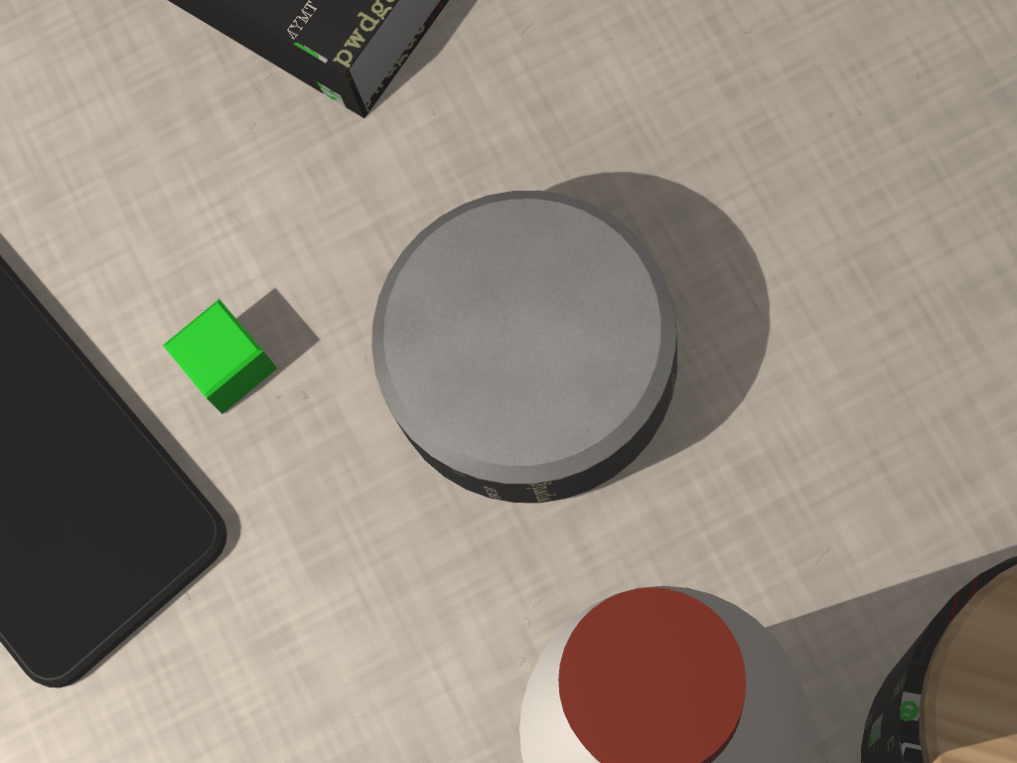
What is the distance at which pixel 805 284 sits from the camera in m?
0.562

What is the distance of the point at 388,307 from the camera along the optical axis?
0.536 metres

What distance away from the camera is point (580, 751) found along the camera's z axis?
1.185ft

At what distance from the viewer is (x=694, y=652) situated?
12.15 inches

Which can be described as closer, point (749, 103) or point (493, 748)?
point (493, 748)

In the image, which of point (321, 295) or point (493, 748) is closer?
point (493, 748)

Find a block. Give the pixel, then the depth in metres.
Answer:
(219,357), 0.552 metres

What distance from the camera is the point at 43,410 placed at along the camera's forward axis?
567 mm

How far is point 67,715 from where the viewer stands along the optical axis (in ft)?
1.808

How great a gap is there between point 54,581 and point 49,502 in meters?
0.024

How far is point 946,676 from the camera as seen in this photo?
0.396 m

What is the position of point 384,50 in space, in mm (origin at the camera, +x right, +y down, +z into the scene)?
(-37, -100, 580)

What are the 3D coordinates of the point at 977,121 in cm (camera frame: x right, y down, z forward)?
(13.9, -7.7, 57.0)

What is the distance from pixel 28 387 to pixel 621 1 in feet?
0.702

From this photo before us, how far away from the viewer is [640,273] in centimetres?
53.2

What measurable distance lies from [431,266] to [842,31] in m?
0.150

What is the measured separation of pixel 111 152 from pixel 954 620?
0.315 metres
